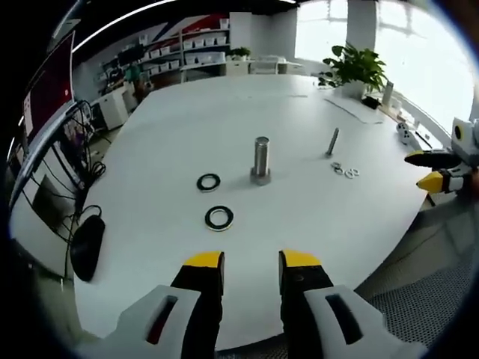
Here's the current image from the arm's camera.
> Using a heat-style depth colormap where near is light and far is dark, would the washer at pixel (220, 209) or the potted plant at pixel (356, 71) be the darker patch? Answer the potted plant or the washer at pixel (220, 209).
The potted plant
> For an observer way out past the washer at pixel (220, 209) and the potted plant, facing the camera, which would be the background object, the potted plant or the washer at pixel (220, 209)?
The washer
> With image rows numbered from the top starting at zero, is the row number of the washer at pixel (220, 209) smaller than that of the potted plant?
No
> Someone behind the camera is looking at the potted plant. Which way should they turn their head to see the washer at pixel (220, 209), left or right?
Left
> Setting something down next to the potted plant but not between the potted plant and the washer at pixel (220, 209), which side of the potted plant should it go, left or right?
Right
